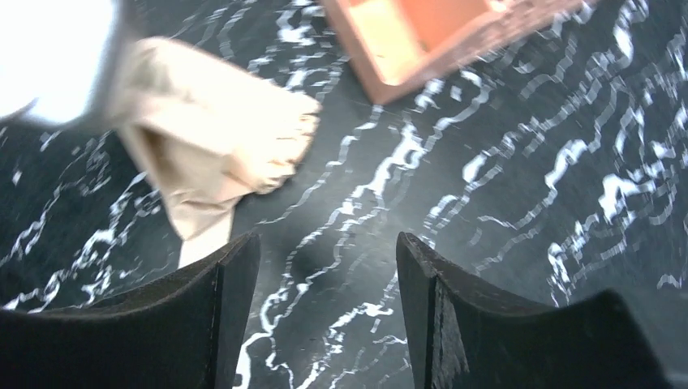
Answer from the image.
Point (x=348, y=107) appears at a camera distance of 28.1 cm.
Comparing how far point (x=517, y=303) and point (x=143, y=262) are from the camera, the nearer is point (x=517, y=303).
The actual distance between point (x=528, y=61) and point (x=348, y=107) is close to 16.4 cm.
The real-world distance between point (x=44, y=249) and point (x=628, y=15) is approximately 51.8 cm.
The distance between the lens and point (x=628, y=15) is 31.6 cm.
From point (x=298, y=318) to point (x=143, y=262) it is 12.1 cm.
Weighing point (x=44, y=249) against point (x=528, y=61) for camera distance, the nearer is point (x=44, y=249).
